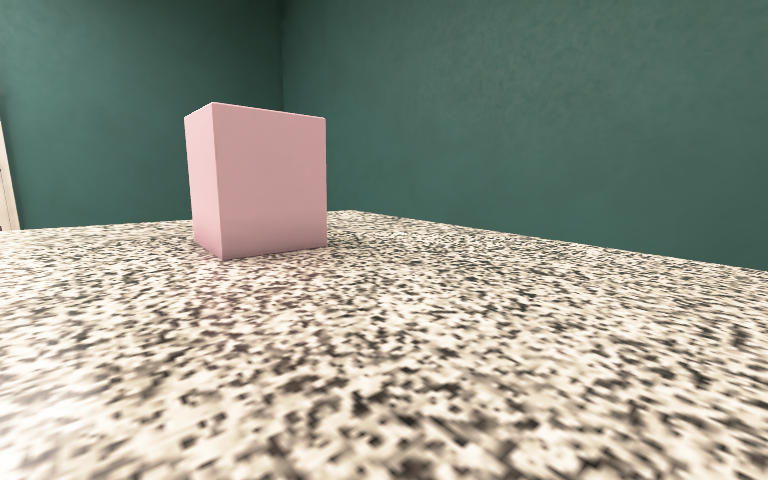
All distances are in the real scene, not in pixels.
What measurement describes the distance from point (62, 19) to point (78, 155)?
1.161m

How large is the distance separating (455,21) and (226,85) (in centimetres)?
280.6

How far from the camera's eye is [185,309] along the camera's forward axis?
0.217 metres

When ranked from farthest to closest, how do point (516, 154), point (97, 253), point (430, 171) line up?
point (430, 171) > point (516, 154) > point (97, 253)

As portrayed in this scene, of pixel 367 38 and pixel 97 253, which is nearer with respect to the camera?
pixel 97 253

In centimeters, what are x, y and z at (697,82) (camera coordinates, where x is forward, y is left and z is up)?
(144.9, -133.3, 67.0)

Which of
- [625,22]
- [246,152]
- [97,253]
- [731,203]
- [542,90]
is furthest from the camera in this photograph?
[542,90]

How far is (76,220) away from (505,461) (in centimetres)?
433.0

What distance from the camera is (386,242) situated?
45.0 centimetres

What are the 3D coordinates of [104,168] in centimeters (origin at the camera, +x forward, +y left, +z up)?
(332.4, 272.5, 69.7)

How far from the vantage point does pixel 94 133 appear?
3.238 meters

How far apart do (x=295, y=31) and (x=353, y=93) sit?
1436 mm

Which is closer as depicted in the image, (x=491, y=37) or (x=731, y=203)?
(x=731, y=203)

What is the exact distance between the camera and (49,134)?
304.5cm

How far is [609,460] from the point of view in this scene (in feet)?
0.349

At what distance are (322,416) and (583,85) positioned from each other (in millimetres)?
2146

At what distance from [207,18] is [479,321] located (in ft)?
15.388

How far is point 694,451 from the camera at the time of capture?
110mm

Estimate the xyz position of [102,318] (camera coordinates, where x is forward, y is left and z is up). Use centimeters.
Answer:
(20.2, 16.7, -4.6)

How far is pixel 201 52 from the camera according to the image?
12.146 ft

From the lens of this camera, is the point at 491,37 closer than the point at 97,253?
No

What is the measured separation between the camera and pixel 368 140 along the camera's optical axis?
3.152m

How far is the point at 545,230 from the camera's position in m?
2.004
